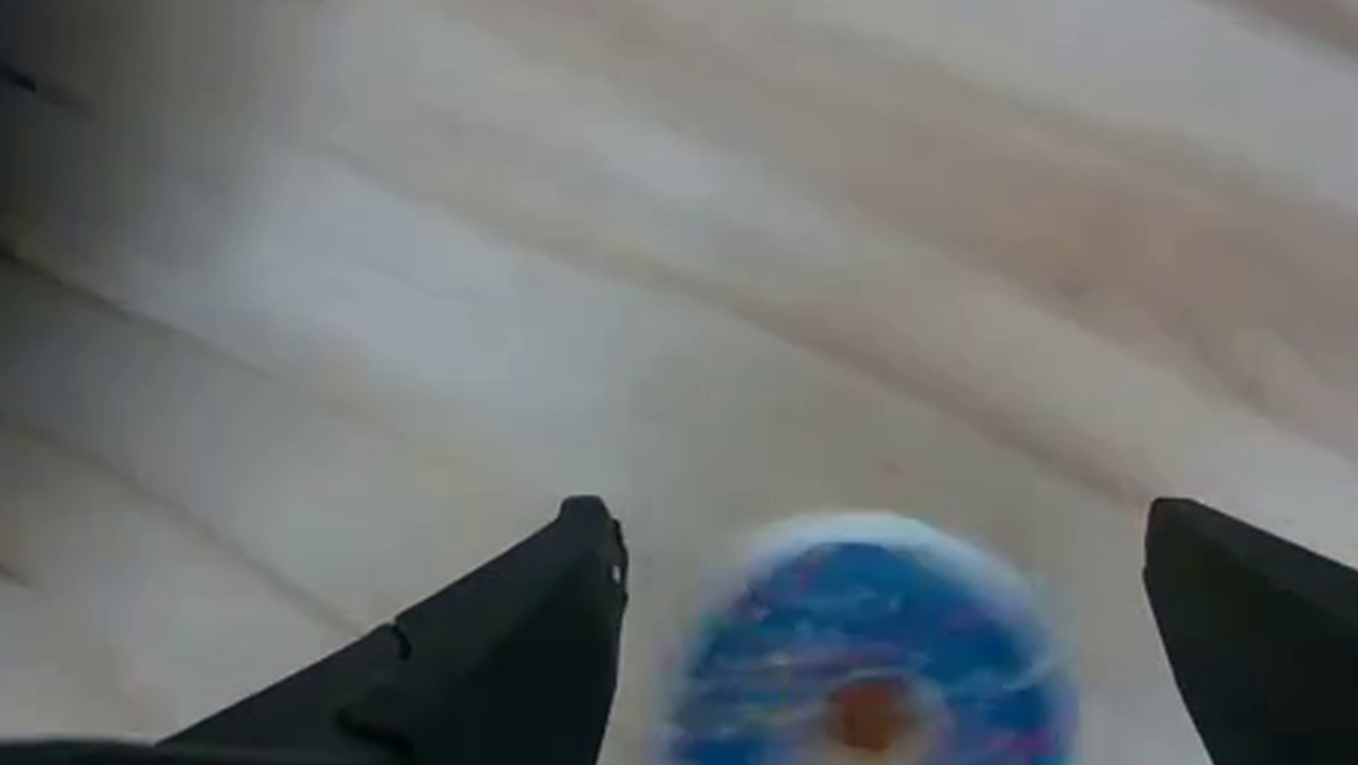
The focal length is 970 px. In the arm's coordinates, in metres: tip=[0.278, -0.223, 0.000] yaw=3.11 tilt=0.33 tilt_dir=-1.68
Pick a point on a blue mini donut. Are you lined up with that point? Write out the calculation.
Blue mini donut: at (864, 704)
Spot straight below the gripper: (885, 523)
Error right in the image ≈ -0.003 m
Error up in the image ≈ -0.016 m
Image right, in the arm's axes = (cos(yaw), sin(yaw)) = (cos(3.11), sin(3.11)) = (-1.000, 0.032)
Image up, in the arm's axes = (-sin(yaw), cos(yaw)) = (-0.032, -1.000)
Move = error right × image right + error up × image up = -0.003 × (-1.000, 0.032) + (-0.016) × (-0.032, -1.000) = (0.004, 0.016) m
Target = tip + move = (0.278, -0.223) + (0.004, 0.016) = (0.282, -0.207) m
Length of the move = √(0.004² + 0.016²) = 0.016 m
Lined up (within 0.02 m)? 0.016 < 0.02, so yes
